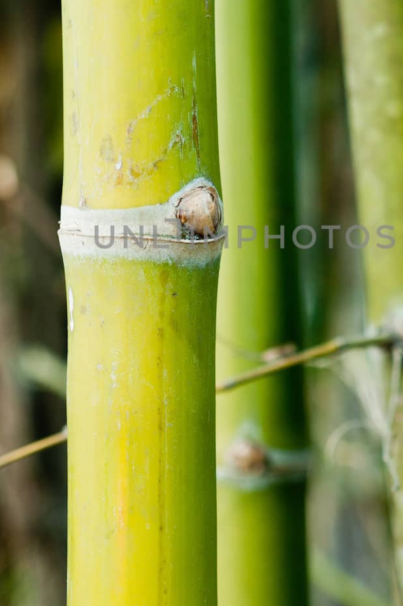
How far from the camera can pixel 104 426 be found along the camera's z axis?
0.25 m

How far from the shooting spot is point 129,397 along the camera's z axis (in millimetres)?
246

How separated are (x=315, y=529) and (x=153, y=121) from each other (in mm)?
967

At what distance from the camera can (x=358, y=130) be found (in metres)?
0.38

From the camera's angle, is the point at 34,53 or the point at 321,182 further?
the point at 321,182

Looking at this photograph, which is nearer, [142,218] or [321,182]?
[142,218]

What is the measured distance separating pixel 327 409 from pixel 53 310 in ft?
1.24

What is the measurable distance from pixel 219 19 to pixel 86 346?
0.21 metres

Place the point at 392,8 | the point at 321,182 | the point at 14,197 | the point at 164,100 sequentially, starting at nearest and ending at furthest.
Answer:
the point at 164,100
the point at 392,8
the point at 14,197
the point at 321,182

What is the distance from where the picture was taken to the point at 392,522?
41cm

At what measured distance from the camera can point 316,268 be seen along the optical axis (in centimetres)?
102

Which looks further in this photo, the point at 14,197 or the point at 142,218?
the point at 14,197

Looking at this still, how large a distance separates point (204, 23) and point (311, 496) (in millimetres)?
942

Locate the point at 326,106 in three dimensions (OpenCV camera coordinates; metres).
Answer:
(0.15, -0.24, 1.09)

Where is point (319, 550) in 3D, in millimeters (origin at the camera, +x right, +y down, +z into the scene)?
(125, 263, 975)

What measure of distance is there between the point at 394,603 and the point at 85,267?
3.01 ft

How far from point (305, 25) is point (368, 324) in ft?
2.31

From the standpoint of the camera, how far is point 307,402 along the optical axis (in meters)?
0.45

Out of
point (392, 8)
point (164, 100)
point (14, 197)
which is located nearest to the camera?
point (164, 100)

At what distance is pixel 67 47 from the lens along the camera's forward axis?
0.81 ft

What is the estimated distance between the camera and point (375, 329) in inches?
15.0

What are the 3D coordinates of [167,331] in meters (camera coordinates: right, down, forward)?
(-0.01, 0.01, 0.25)

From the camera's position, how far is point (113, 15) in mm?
232
